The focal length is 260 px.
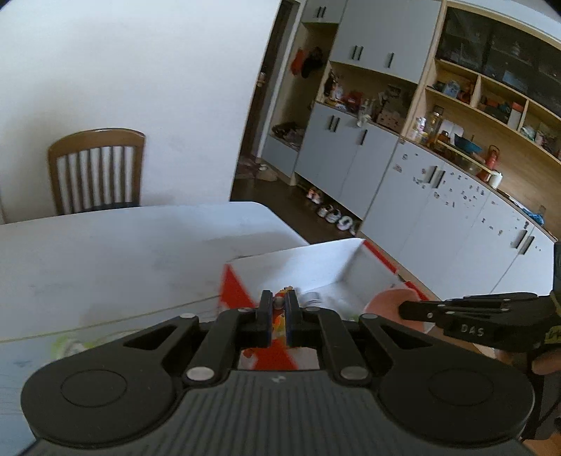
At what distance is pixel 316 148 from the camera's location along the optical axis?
2.44m

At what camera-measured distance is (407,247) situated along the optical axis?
1862 mm

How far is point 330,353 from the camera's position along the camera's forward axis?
7.1 centimetres

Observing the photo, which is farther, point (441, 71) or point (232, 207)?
point (441, 71)

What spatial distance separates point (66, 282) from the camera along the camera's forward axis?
1.061 feet

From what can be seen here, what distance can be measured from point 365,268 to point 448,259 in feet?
5.09

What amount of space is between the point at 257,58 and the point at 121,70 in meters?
0.64

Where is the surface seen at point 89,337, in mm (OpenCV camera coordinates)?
(-260, 143, 272)

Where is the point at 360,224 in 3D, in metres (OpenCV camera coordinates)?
(0.716, -0.080, 2.197)

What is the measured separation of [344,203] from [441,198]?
905 mm

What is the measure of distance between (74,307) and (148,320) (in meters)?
0.13

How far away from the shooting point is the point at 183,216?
0.57 m

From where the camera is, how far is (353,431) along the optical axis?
0.04m

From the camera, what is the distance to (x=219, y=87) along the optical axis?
1.07 meters

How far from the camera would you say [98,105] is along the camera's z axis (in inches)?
31.10

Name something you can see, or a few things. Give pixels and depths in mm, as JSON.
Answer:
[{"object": "wooden chair", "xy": [96, 172], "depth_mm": 939}, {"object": "bowl", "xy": [386, 307], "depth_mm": 213}]

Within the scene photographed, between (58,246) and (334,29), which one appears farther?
(334,29)

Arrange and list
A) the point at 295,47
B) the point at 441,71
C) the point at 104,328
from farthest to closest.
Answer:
the point at 295,47 → the point at 441,71 → the point at 104,328
